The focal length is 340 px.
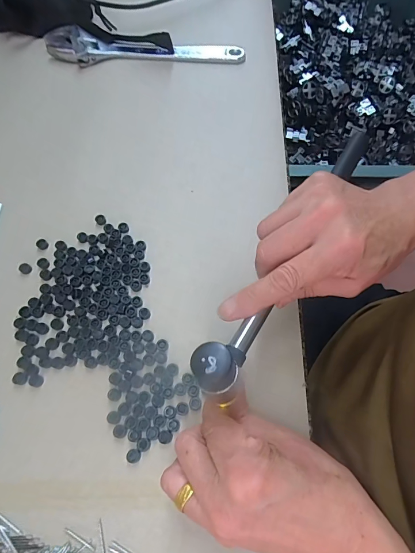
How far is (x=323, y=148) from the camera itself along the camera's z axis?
50.1 cm

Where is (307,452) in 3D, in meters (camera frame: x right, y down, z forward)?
(0.059, 0.105, 0.194)

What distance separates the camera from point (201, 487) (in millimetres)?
188

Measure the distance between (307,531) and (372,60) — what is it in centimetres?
64.6

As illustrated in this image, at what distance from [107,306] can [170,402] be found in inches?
3.79

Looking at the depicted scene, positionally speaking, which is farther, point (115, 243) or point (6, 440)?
point (115, 243)

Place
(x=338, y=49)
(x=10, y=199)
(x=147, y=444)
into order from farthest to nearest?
(x=338, y=49) > (x=10, y=199) > (x=147, y=444)

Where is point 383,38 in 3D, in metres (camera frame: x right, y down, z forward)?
(0.284, -0.382, 0.536)

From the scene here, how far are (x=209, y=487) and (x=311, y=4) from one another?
27.71 inches

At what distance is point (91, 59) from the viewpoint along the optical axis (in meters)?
0.444

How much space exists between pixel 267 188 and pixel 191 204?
3.13 inches

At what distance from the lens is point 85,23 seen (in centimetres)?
45.6

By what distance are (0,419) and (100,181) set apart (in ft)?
0.750

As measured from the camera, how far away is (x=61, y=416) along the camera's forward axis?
0.845 feet

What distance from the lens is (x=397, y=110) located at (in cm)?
52.1

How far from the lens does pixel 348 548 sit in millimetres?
170

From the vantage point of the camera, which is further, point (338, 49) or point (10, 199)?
point (338, 49)

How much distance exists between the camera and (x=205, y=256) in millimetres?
316

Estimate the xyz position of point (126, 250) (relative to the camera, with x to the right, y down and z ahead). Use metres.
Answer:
(-0.072, -0.022, 0.318)

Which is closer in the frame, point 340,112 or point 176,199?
point 176,199

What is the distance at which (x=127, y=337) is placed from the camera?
0.919ft

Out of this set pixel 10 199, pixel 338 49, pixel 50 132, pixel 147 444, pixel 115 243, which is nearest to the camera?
pixel 147 444

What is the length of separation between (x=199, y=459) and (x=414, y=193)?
0.232 meters
